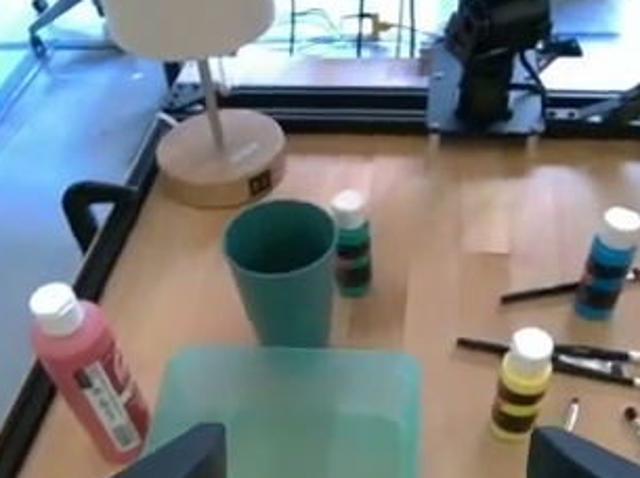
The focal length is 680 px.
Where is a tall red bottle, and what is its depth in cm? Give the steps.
Position in the image: (76, 346)
Opposite edges: (57, 389), (120, 357)
Size in pixels = √((120 - 57)² + (389 - 357)²) = 71 px
Physical size ≈ 4.6 cm
Depth = focal length × physical size / size in pixels = 680 × 4.6 / 71 = 44.1 cm
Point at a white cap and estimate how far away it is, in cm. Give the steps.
Position in the image: (57, 309)
Opposite edges: (44, 285), (69, 334)
Size in pixels = √((69 - 44)² + (334 - 285)²) = 55 px
Physical size ≈ 3.4 cm
Depth = focal length × physical size / size in pixels = 680 × 3.4 / 55 = 42.0 cm
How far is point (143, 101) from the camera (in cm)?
251.3
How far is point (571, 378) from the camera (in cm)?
54.8
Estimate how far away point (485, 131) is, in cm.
74.2
